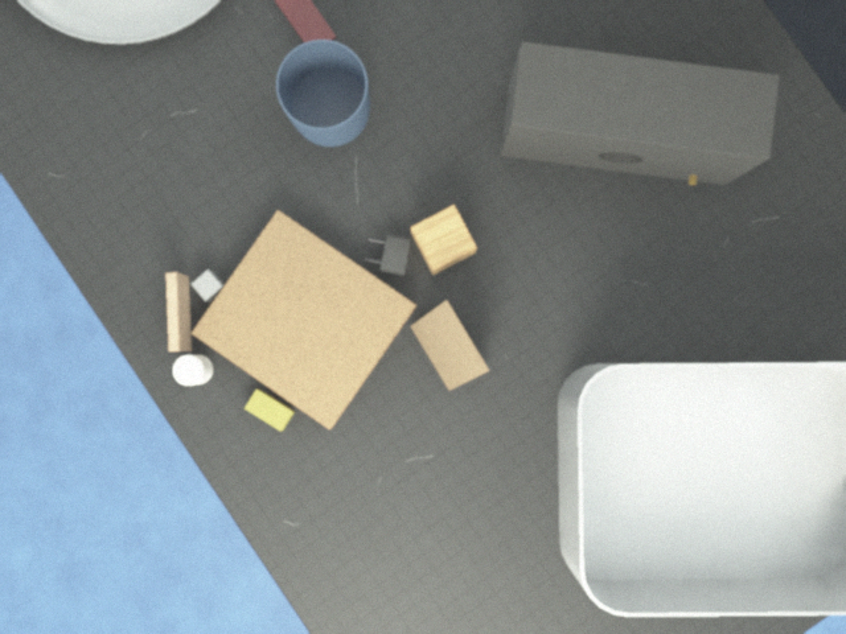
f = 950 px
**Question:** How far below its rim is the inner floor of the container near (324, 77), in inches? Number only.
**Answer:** 2.7

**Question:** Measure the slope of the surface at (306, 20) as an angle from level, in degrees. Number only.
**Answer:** 0

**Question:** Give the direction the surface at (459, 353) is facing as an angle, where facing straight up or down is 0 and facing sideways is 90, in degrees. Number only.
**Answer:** 66

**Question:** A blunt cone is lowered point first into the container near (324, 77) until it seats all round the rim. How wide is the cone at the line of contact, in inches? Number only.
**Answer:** 3.0

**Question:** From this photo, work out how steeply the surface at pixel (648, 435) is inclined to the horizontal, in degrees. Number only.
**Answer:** 0

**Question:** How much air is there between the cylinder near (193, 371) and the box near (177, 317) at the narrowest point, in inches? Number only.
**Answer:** 0.2

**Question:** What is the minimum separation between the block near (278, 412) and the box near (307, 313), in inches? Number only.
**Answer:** 0.3

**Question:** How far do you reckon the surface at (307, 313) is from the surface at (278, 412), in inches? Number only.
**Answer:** 3.7

